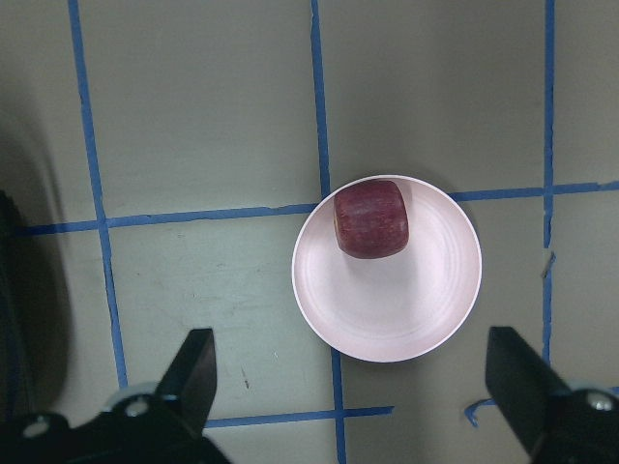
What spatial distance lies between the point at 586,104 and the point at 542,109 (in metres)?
0.05

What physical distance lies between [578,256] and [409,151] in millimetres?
223

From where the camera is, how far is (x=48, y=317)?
19.17 inches

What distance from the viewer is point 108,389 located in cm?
50.1

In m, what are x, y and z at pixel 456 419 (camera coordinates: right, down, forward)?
(0.161, 0.218, 0.520)

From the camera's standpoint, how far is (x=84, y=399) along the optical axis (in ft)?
1.65

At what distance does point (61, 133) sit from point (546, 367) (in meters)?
0.49

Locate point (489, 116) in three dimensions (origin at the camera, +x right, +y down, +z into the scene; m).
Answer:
(0.180, -0.119, 0.471)

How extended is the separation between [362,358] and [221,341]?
0.15 metres

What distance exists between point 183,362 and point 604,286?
52.3cm

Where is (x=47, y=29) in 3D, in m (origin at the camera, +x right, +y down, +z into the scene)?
(-0.266, -0.199, 0.445)

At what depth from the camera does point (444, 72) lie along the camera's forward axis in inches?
18.24

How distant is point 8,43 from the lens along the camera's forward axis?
1.461 feet

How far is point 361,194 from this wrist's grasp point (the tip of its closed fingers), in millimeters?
265

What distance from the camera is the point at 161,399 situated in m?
0.11

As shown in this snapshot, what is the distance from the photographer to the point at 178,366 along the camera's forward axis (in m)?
0.12

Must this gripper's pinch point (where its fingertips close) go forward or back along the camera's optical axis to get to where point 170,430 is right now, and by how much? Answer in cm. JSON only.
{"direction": "back", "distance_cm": 6.9}

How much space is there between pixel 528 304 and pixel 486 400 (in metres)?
0.12

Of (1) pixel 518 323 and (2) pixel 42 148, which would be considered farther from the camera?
(1) pixel 518 323

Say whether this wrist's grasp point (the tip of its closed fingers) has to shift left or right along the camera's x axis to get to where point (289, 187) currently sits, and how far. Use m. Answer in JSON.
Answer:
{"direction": "left", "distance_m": 0.041}

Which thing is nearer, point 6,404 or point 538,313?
point 6,404

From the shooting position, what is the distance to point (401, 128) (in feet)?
1.54

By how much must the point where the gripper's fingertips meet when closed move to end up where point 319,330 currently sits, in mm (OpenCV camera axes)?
(-9, 66, 315)

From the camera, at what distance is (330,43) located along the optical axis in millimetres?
456

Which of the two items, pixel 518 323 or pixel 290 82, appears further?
pixel 518 323
